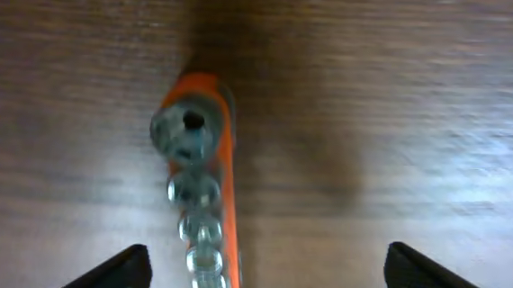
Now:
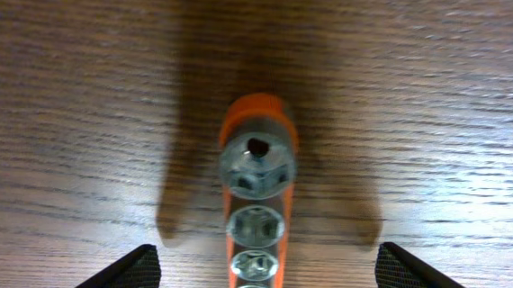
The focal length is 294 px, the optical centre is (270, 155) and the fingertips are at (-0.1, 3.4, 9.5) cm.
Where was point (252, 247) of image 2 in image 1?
[196, 212]
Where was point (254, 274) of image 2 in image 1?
[205, 241]
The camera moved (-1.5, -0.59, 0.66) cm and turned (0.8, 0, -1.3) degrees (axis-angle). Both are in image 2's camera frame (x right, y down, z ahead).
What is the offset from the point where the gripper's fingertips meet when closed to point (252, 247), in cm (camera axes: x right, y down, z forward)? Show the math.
In image 1: (196, 212)
Lens distortion: small
Without the rotation = (196, 212) rotated by (-0.8, 0, 1.3) degrees = (194, 215)
Disparity in x = 194 − 252 = -58 px
Pixels from centre = 194 − 270 = -76 px
Depth = (focal length × move right − pixels from centre × move ahead) / disparity = (294 × (-1.5) − (-76) × 0.66) / (-58) = (-441 − (-50.16)) / (-58) = -390.84 / (-58) = 6.7 cm
Right of the camera = (x − centre x) × depth / focal length = (252 − 270) × 6.7 / 294 = -0.4 cm
Down from the camera = (y − centre y) × depth / focal length = (247 − 155) × 6.7 / 294 = 2.1 cm
Offset = (right, down, depth) − fingertips = (-0.4, 2.1, 6.7) − (-0.1, 3.4, 9.5) = (-0.3, -1.3, -2.8) cm
Between the fingers? no
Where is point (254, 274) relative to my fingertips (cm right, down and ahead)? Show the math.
In image 1: (205, 241)
Lens distortion: small
Without the rotation = (205, 241) rotated by (-0.8, 0, 1.3) degrees = (203, 244)
Disparity in x = 203 − 254 = -51 px
Pixels from centre = 203 − 270 = -67 px
Depth = (focal length × move right − pixels from centre × move ahead) / disparity = (294 × (-1.5) − (-67) × 0.66) / (-51) = (-441 − (-44.22)) / (-51) = -396.78 / (-51) = 7.8 cm
Right of the camera = (x − centre x) × depth / focal length = (254 − 270) × 7.8 / 294 = -0.4 cm
Down from the camera = (y − centre y) × depth / focal length = (274 − 155) × 7.8 / 294 = 3.2 cm
Offset = (right, down, depth) − fingertips = (-0.4, 3.2, 7.8) − (-0.1, 3.4, 9.5) = (-0.3, -0.2, -1.7) cm
Between the fingers? yes
